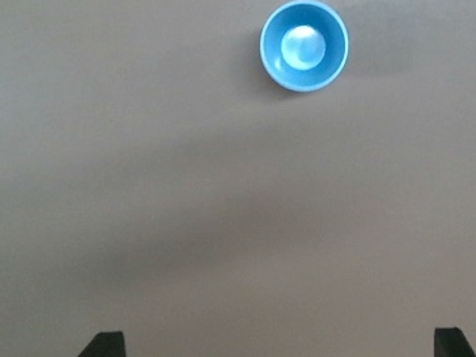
What's the camera depth reading for the light-blue cup?
(a) 13.8 inches (b) 21.7 inches
(b)

Would a ruler show the light-blue cup as wider than 2 inches?
(a) Yes (b) No
(a)

